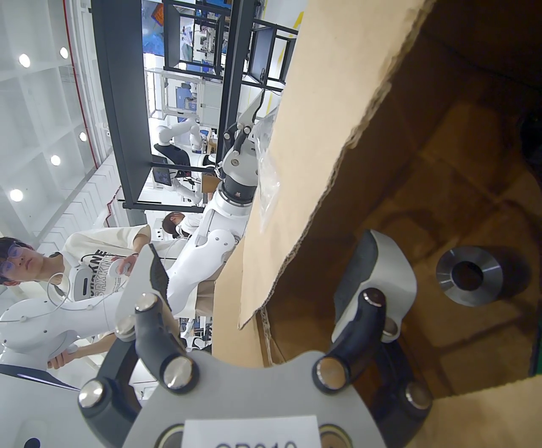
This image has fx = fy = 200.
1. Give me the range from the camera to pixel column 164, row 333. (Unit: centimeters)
around 6.9 cm
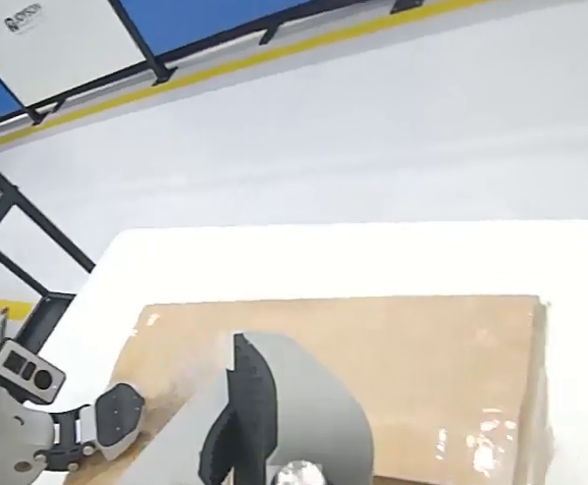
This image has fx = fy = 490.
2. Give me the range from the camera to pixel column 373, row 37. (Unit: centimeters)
around 232.4 cm
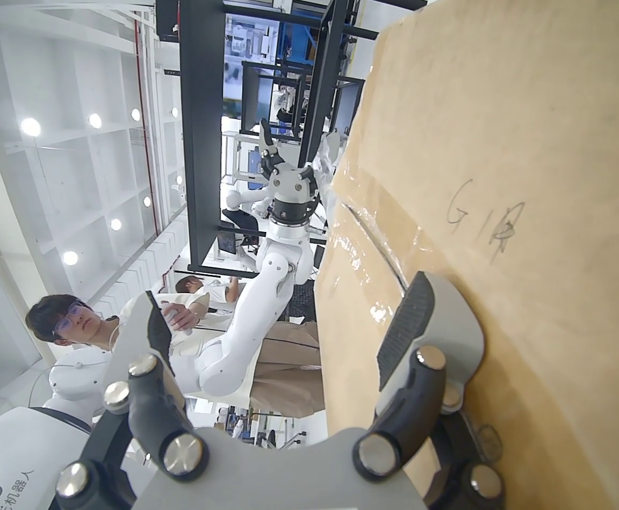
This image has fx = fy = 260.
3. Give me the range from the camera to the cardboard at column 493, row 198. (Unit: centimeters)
around 8.9 cm
